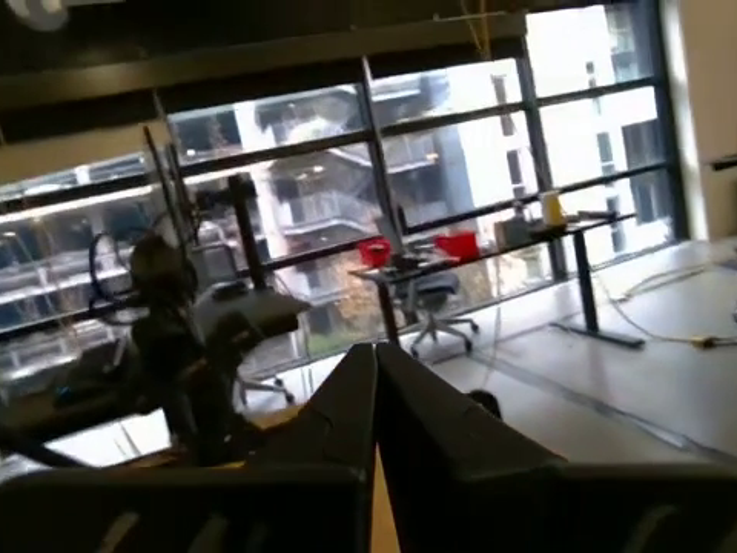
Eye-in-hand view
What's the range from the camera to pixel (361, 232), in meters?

3.8 m.

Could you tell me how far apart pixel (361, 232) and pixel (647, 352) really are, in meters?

About 2.0 m apart.

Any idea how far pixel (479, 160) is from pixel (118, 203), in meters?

approx 2.8 m

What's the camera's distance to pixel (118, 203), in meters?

About 3.3 m.

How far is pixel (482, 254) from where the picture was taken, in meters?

Roughly 2.8 m.

